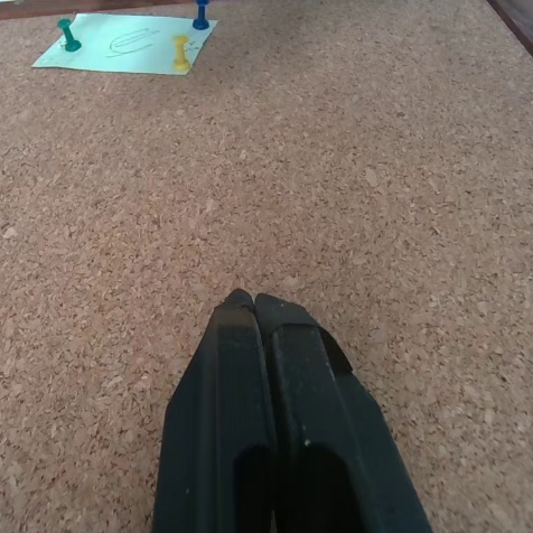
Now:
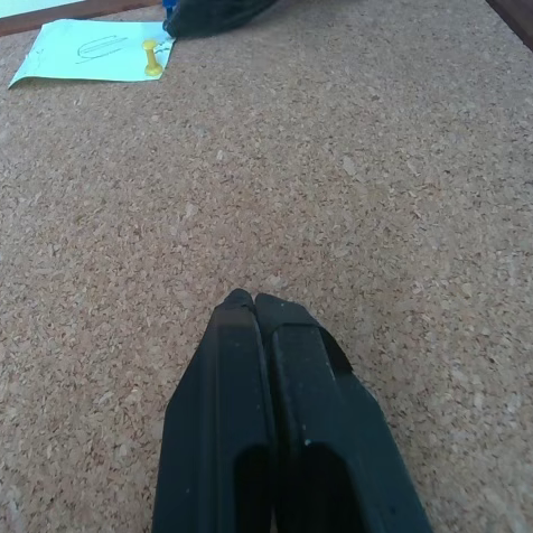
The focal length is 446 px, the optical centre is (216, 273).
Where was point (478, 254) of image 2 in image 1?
[495, 275]
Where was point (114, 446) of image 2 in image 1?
[121, 431]
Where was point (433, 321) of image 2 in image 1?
[448, 336]
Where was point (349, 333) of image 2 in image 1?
[364, 339]
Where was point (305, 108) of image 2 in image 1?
[330, 117]
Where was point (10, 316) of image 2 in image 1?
[21, 292]
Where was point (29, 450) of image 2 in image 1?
[33, 428]
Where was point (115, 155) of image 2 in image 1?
[138, 144]
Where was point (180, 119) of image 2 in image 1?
[205, 115]
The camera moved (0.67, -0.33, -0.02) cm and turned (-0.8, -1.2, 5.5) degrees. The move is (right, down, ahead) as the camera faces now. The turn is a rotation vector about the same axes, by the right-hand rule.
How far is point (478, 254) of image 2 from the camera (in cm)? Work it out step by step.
In image 1: (495, 275)
Lens distortion: small
Without the rotation = (495, 275) rotated by (0.8, 1.2, -5.5) degrees = (507, 241)
Shift in x = 507 - 478 = 29 px
Pixels from centre = 507 - 216 = 291 px
Depth = (focal length * move right - pixels from centre * move ahead) / shift = (446 * 0.67 - 291 * (-0.02)) / 29 = (298.82 - (-5.82)) / 29 = 304.64 / 29 = 10.5 cm
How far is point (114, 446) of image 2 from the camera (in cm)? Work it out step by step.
In image 1: (121, 431)
Lens distortion: small
Without the rotation = (121, 431) rotated by (0.8, 1.2, -5.5) degrees = (146, 431)
Shift in x = 146 - 114 = 32 px
Pixels from centre = 146 - 216 = -70 px
Depth = (focal length * move right - pixels from centre * move ahead) / shift = (446 * 0.67 - (-70) * (-0.02)) / 32 = (298.82 - 1.4) / 32 = 297.42 / 32 = 9.3 cm
